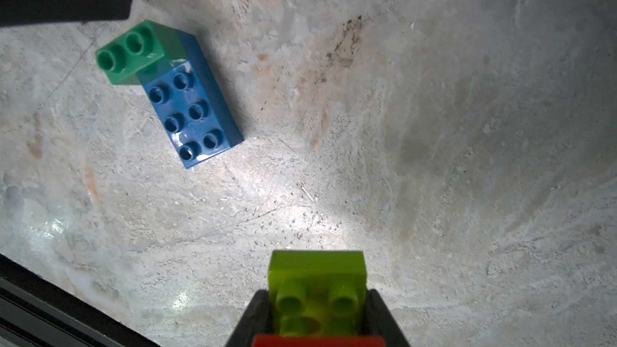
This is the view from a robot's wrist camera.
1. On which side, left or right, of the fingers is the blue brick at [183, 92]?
left
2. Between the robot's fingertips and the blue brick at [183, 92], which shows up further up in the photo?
the blue brick at [183, 92]
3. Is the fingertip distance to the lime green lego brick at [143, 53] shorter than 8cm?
no
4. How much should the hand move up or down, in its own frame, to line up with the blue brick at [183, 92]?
up 57mm
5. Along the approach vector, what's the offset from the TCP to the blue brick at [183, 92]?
73mm
